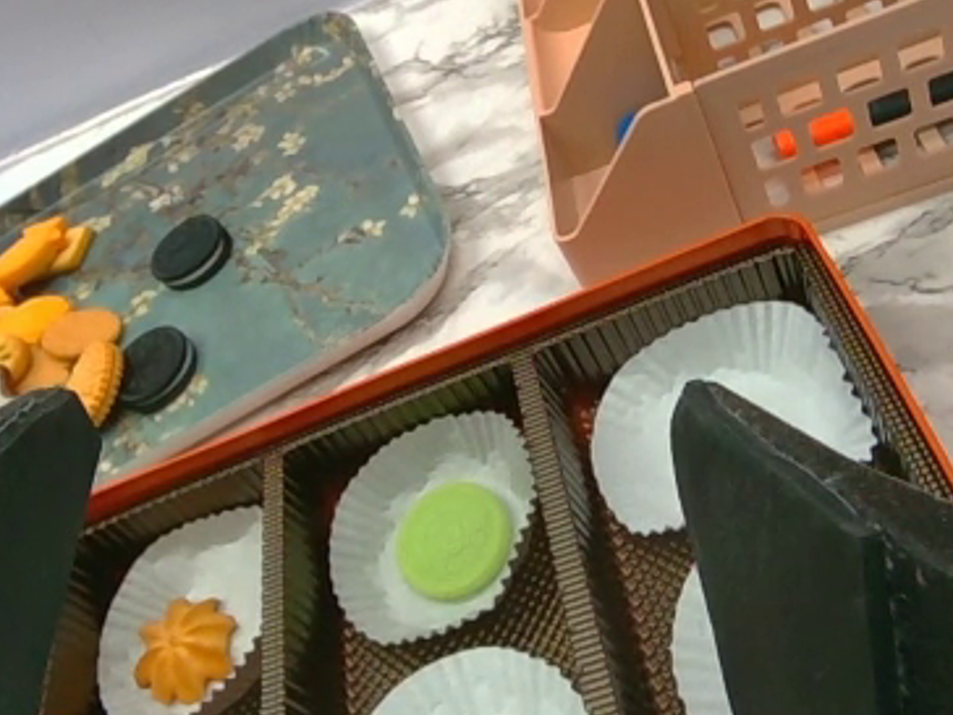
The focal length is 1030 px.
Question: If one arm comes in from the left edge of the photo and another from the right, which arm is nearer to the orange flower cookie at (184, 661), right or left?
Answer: left

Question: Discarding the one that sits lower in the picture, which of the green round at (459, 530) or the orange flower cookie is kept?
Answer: the green round

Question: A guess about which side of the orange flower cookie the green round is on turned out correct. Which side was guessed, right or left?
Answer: right

